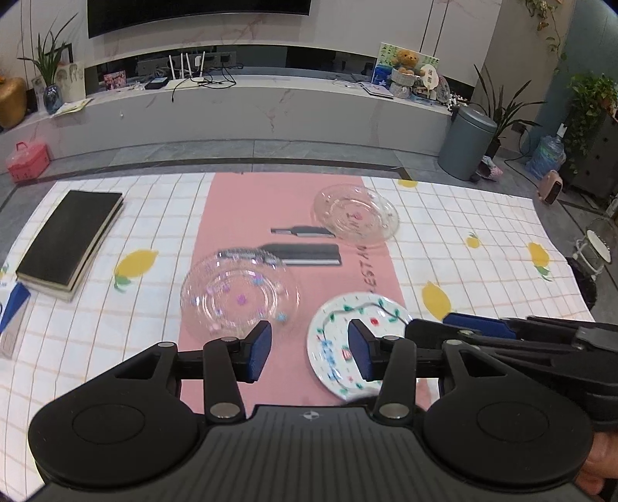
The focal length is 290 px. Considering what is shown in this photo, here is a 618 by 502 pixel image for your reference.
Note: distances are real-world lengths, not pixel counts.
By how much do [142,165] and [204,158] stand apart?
337 millimetres

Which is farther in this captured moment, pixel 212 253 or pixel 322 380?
pixel 212 253

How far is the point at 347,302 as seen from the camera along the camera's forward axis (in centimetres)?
36.9

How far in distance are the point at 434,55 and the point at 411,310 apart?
171.9 cm

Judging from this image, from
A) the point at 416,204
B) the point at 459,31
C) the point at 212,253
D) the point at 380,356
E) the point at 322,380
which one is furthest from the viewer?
the point at 459,31

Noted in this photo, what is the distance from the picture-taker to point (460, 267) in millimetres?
453

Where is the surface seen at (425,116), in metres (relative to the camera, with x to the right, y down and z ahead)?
(0.644, -0.801, 1.407)

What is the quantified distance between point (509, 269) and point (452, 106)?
1385 millimetres

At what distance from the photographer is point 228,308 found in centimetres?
34.8

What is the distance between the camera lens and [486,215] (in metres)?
0.574

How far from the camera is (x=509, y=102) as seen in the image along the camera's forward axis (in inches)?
55.92

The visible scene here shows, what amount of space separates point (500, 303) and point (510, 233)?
0.233m

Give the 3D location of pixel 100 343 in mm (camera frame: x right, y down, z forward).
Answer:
(-270, 109, 284)

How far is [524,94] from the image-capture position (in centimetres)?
139.8

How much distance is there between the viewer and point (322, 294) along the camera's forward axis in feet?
1.260

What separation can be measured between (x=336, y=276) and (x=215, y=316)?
17.4cm

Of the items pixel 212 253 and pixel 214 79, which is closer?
pixel 212 253

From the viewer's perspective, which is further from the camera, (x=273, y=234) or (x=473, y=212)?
(x=473, y=212)

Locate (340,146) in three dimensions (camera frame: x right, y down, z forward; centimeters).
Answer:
(15.8, -61.4, 150.4)

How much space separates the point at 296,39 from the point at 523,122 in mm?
1416

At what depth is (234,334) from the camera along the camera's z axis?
0.324 m

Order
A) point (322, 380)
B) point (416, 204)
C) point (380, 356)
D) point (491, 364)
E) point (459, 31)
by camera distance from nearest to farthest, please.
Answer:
point (491, 364) < point (380, 356) < point (322, 380) < point (416, 204) < point (459, 31)

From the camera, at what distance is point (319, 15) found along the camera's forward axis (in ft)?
3.727
